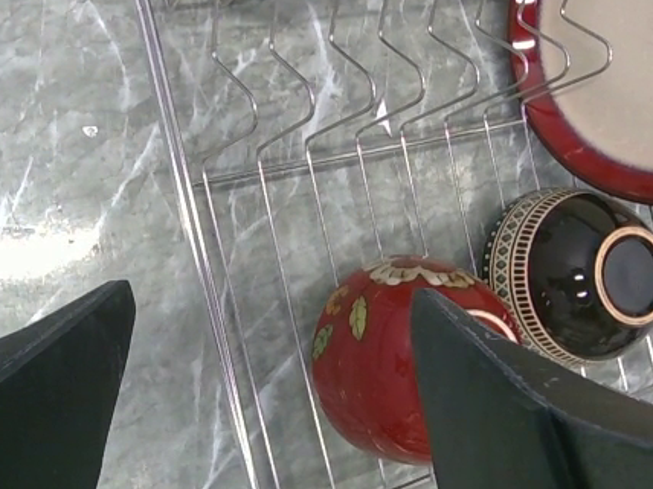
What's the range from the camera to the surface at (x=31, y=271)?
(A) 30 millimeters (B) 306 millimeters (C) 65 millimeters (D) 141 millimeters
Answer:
B
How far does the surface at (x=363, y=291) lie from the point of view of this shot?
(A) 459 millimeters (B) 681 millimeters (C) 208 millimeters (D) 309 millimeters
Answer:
D
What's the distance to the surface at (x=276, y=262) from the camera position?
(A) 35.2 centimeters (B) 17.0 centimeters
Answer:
A
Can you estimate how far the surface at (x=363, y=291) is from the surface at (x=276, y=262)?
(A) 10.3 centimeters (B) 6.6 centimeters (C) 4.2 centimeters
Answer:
B
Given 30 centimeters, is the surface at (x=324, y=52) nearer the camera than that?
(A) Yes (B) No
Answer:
B
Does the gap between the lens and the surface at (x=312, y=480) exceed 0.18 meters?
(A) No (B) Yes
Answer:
B
